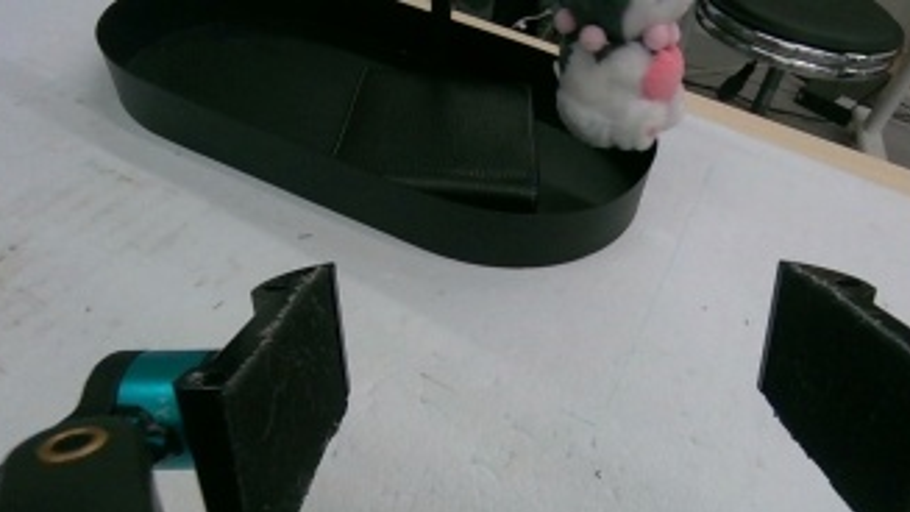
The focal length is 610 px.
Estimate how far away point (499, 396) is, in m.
0.217
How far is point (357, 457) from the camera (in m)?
0.194
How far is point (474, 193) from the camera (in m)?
0.274
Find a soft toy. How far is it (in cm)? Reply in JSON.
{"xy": [619, 98], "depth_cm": 27.0}
